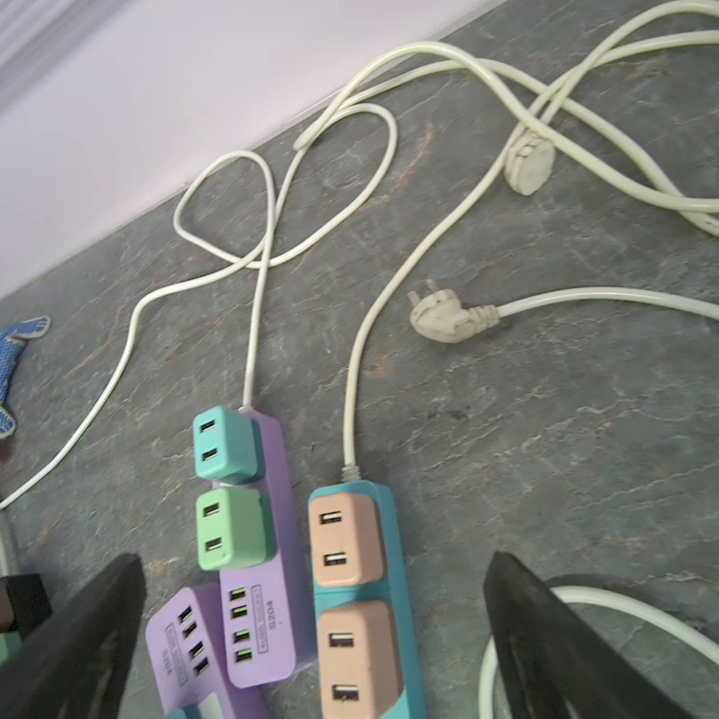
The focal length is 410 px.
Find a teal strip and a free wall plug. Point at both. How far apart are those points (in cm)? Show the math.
Teal strip: at (392, 561), depth ≈ 23.9 cm
Free wall plug: at (441, 318), depth ≈ 27.2 cm
Gap in the image plane ≈ 14.2 cm
Depth gap = 27.2 − 23.9 = 3.3 cm
Distance = √(gap in the image plane² + depth gap²) = √(14.2² + 3.3²) = 14.6 cm
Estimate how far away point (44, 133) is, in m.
0.481
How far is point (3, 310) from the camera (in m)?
0.647
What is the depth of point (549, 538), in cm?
22.4
